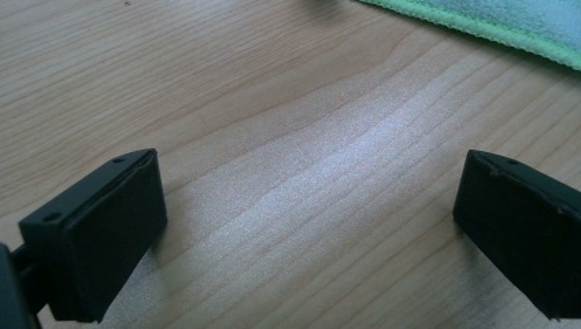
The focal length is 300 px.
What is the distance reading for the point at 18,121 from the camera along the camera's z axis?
0.106 meters

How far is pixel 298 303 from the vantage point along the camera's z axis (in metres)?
0.084

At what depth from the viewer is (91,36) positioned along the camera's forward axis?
123 mm

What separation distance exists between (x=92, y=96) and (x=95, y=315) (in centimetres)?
8.4

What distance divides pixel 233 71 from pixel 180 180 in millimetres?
47

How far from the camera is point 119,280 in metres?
0.066

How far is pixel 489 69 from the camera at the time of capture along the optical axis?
0.390 feet

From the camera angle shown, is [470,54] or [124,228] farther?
[470,54]

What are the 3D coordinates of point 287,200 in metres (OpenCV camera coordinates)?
(-0.001, 0.012, 0.096)

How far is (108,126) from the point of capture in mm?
106

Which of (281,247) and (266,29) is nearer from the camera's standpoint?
(281,247)

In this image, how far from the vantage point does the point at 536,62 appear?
0.121m

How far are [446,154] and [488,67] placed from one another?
4.7 cm

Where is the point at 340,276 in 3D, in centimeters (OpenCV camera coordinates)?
(1.5, 3.3, 8.7)

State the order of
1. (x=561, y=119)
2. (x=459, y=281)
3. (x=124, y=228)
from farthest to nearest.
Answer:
(x=561, y=119)
(x=459, y=281)
(x=124, y=228)

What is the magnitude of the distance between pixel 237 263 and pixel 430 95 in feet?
0.305

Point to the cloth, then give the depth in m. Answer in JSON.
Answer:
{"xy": [506, 23], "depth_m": 0.123}

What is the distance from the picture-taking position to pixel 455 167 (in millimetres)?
102
